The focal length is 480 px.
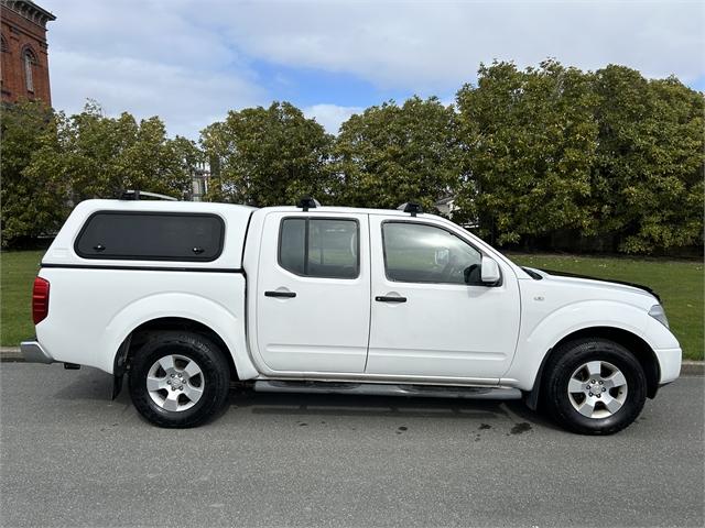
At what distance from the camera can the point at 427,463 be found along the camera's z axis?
11.4ft

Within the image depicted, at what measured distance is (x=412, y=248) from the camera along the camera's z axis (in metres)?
4.08

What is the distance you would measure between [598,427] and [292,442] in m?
2.50

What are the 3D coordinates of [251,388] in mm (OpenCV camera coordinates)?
(-952, 1181, 4543)

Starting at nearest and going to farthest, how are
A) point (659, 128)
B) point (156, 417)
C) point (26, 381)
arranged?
point (156, 417) → point (26, 381) → point (659, 128)

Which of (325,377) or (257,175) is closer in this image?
(325,377)

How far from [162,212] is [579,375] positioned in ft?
12.4

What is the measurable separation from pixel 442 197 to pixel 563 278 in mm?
13502

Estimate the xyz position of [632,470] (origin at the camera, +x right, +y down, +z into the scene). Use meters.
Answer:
(2.01, 1.48, 3.45)

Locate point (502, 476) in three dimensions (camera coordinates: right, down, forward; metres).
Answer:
(1.04, 1.48, 3.33)

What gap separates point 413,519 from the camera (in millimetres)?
2828

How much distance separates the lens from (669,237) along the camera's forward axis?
16.8 m

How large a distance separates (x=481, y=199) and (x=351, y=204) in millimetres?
4572

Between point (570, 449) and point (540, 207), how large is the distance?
14.2m

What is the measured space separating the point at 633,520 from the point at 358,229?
2730mm

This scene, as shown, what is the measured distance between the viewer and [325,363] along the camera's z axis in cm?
398

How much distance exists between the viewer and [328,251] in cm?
407

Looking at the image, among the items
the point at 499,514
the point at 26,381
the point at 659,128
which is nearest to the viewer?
the point at 499,514

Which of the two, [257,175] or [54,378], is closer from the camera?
[54,378]

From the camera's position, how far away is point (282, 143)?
1694cm

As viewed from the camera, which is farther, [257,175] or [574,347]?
[257,175]

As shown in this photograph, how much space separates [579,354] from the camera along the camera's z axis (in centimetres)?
391

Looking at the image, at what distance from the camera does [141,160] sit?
18.0 m
